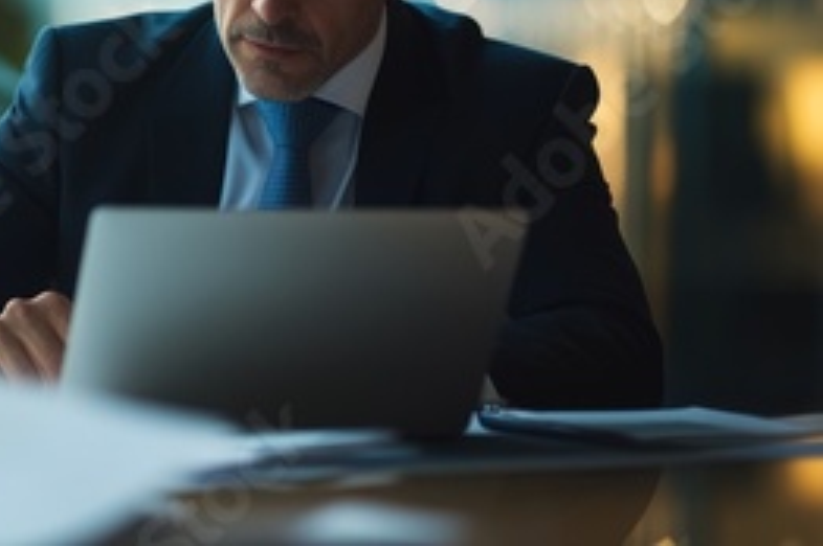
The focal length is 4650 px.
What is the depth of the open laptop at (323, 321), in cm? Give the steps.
Edges: (70, 319), (503, 321)
Actual span ≈ 25.3 cm
Apparent span = √((503 − 70)² + (321 − 319)²) = 433 px
Depth = focal length × actual span ÷ apparent span = 4650 × 25.3 ÷ 433 = 271.7 cm
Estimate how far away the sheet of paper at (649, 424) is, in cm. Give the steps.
Edges: (483, 426), (822, 426)
Actual span ≈ 21.3 cm
Apparent span = 822 − 483 = 339 px
Depth = focal length × actual span ÷ apparent span = 4650 × 21.3 ÷ 339 = 292.2 cm
